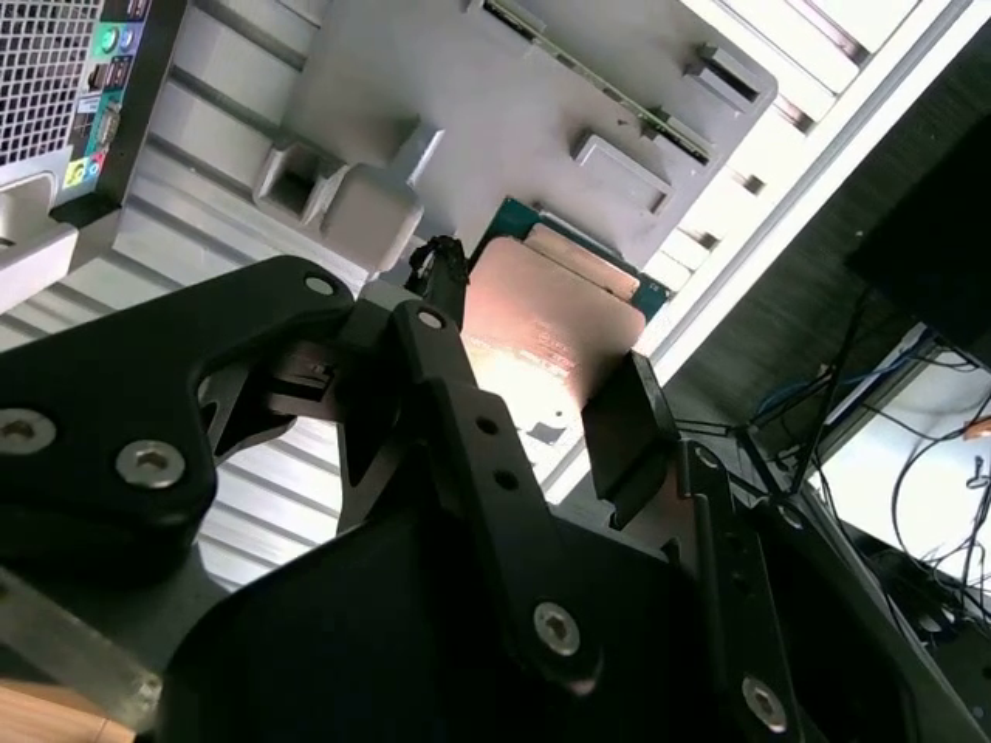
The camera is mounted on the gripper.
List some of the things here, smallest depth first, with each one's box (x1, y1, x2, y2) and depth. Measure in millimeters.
- gray plastic panel: [283, 0, 776, 266]; 326 mm
- gray plastic panel: [574, 135, 670, 214]; 327 mm
- black monitor: [850, 118, 991, 368]; 1069 mm

